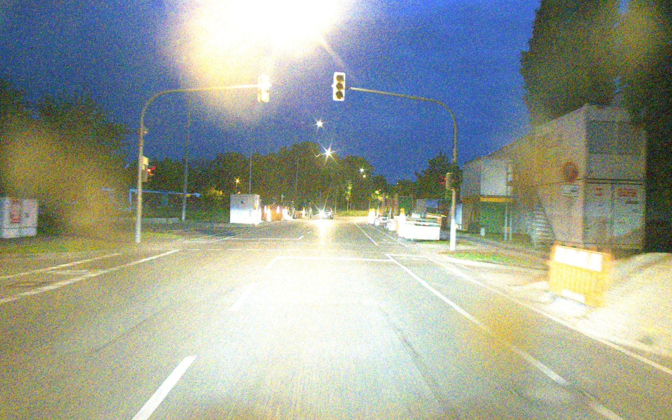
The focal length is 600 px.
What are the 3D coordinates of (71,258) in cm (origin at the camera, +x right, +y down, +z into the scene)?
(-729, 126, 1655)

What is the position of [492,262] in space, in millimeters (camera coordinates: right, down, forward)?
(4673, 1503, 17754)

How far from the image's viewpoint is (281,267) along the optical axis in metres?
14.4

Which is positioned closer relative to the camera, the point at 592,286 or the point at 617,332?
the point at 617,332

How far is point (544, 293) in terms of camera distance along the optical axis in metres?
11.3

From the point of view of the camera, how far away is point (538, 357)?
247 inches

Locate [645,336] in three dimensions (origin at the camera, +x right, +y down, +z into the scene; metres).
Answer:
(3.84, 1.49, 7.32)

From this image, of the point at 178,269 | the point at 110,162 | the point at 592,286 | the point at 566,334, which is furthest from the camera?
the point at 110,162

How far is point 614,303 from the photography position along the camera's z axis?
8401 millimetres

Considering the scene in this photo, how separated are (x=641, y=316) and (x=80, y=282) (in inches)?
376

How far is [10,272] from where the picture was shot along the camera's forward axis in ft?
42.6

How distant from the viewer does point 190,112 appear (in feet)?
155

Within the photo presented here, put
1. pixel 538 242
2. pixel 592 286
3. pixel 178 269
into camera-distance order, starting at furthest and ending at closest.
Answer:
pixel 538 242
pixel 178 269
pixel 592 286

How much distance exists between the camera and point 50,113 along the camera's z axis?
30.1 metres

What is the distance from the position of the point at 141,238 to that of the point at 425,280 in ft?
49.2

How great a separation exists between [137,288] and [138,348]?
14.9ft

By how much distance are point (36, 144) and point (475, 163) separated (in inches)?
1244

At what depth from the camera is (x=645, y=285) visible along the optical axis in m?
8.20

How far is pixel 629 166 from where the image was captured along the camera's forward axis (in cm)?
2328

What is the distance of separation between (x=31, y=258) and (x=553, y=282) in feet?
43.4

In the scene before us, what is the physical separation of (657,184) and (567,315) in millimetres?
17444

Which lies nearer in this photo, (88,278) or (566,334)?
(566,334)
